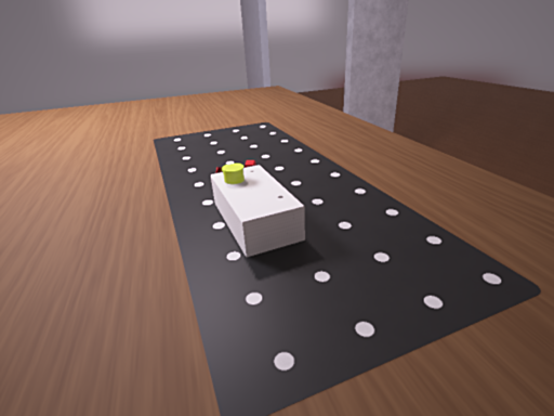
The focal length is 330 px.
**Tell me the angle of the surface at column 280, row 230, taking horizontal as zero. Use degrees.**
90°.

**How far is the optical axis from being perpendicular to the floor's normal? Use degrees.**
29°.

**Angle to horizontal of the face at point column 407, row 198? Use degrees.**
0°.

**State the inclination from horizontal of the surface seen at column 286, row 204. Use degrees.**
0°.

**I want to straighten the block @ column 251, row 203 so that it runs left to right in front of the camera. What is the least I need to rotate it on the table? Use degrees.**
67°.

